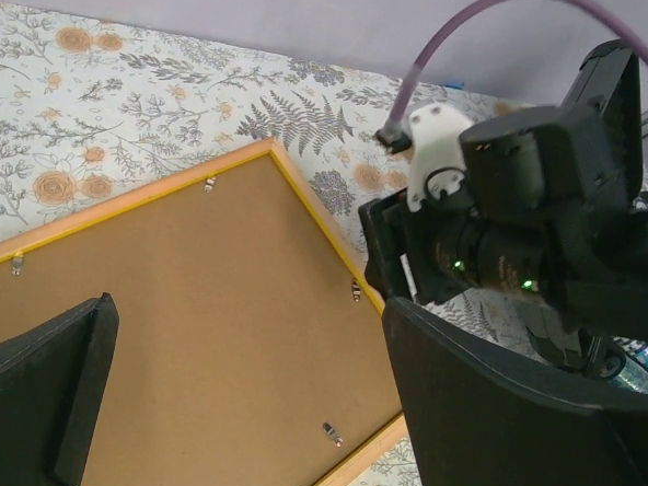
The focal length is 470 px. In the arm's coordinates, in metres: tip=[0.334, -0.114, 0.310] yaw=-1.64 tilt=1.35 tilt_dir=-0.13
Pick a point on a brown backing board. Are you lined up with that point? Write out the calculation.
Brown backing board: at (252, 361)
Going straight down, the gripper lands at: (160, 413)
Offset right in the image ~ 0.081 m
Offset up in the image ~ 0.049 m
Image right, in the arm's axes = (cos(yaw), sin(yaw)) = (cos(-1.64), sin(-1.64)) = (-0.069, -0.998)
Image up, in the arm's axes = (-sin(yaw), cos(yaw)) = (0.998, -0.069)
Move = offset right * image right + offset up * image up = 0.081 * (-0.069, -0.998) + 0.049 * (0.998, -0.069) = (0.043, -0.084) m
New position = tip + move = (0.334, -0.114) + (0.043, -0.084) = (0.377, -0.198) m
Length of the move = sqrt(0.043**2 + (-0.084)**2) = 0.094 m
Lined up (within 0.02 m)? 0.094 >= 0.02, so no
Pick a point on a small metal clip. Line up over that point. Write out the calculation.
Small metal clip: at (326, 427)
Going straight down, the gripper lands at: (160, 413)
Offset right in the image ~ 0.154 m
Offset up in the image ~ -0.006 m
Image right, in the arm's axes = (cos(yaw), sin(yaw)) = (cos(-1.64), sin(-1.64)) = (-0.069, -0.998)
Image up, in the arm's axes = (-sin(yaw), cos(yaw)) = (0.998, -0.069)
Move = offset right * image right + offset up * image up = 0.154 * (-0.069, -0.998) + (-0.006) * (0.998, -0.069) = (-0.017, -0.153) m
New position = tip + move = (0.334, -0.114) + (-0.017, -0.153) = (0.317, -0.267) m
Length of the move = sqrt((-0.017)**2 + (-0.153)**2) = 0.154 m
Lined up already (within 0.02 m)? 0.154 >= 0.02, so no
